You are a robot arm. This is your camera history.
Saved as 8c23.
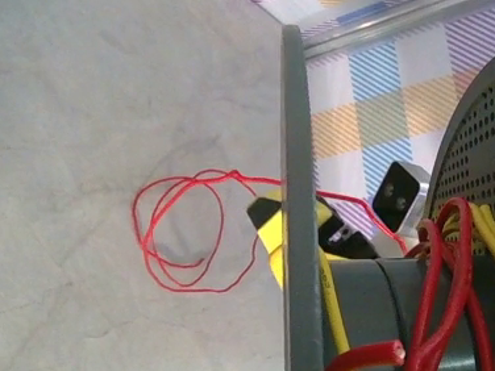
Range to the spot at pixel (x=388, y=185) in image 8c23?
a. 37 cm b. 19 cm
a. 37 cm
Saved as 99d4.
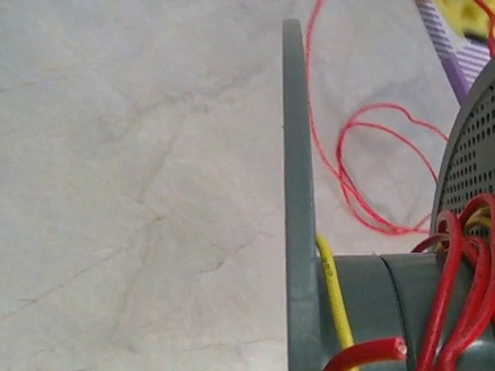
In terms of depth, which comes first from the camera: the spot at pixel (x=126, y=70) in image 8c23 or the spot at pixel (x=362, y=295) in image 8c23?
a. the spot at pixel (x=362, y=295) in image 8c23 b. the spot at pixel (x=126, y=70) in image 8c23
a. the spot at pixel (x=362, y=295) in image 8c23
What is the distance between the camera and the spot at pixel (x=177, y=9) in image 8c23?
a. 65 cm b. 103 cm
a. 65 cm
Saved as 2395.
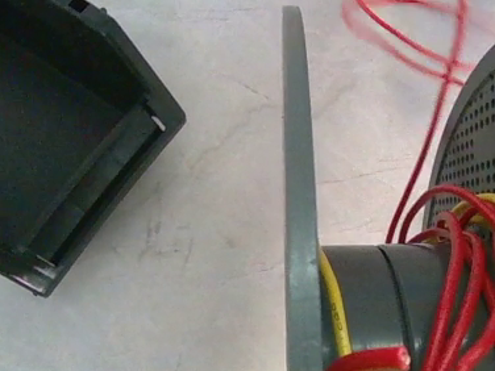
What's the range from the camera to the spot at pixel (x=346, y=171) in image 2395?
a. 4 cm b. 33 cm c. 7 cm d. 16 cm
b. 33 cm
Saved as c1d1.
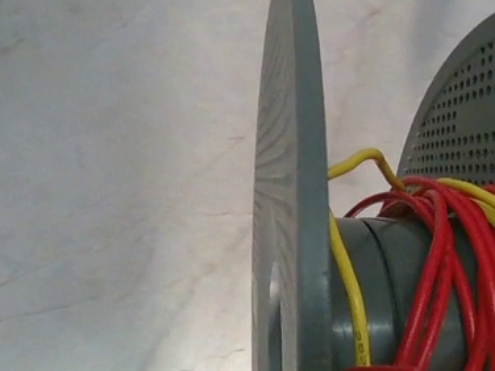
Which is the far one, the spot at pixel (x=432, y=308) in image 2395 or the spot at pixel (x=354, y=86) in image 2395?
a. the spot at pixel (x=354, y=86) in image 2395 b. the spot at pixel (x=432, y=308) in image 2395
a. the spot at pixel (x=354, y=86) in image 2395
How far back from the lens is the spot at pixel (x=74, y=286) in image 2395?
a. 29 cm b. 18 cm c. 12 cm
a. 29 cm
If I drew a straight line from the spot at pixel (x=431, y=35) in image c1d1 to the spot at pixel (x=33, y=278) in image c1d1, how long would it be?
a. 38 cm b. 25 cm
b. 25 cm
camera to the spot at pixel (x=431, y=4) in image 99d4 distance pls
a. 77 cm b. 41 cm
a. 77 cm
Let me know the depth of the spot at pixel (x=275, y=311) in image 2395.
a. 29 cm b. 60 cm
a. 29 cm
